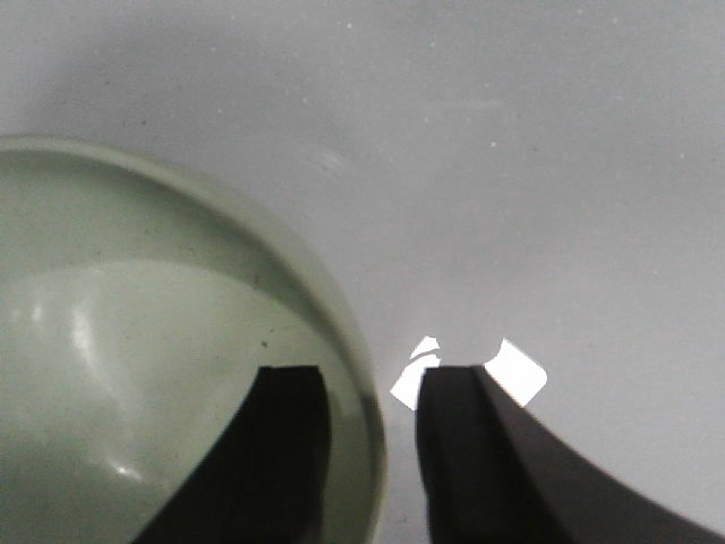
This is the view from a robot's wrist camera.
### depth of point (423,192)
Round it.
16cm or so.

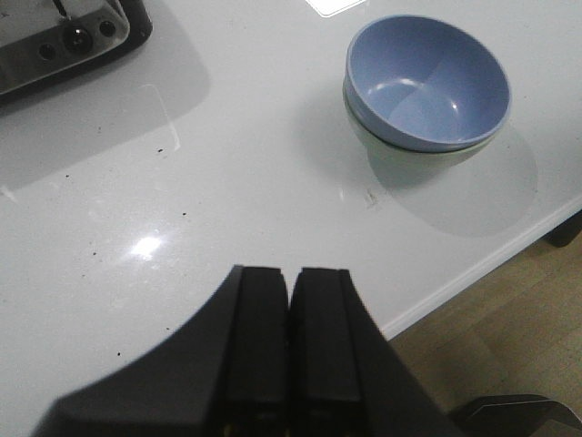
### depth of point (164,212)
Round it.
38cm or so.

